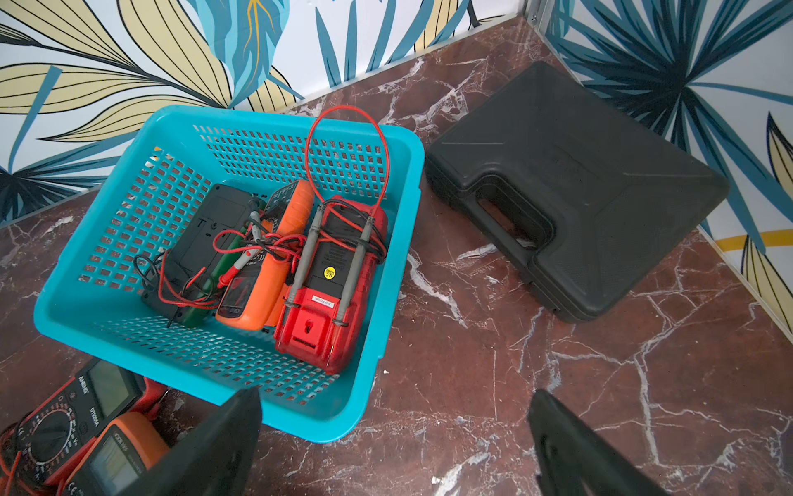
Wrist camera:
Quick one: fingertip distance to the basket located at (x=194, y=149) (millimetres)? Something like 427 mm.
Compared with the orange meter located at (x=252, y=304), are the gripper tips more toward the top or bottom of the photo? The gripper tips are nearer the bottom of the photo than the orange meter located at (x=252, y=304).
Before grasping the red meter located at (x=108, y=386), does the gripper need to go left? Yes
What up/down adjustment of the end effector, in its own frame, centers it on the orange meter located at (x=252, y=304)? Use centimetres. Go 8.5 cm down.
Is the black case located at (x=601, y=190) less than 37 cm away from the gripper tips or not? Yes
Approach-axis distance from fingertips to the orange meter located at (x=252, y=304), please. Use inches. 6.3 in more.
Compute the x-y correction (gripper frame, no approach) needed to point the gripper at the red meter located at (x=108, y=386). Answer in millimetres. Move 321 mm to the left and 189 mm down.
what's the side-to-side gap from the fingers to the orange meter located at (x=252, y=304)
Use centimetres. It's 13.8 cm to the left.
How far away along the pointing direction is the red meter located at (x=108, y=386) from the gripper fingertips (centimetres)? Close to 15.0 cm.
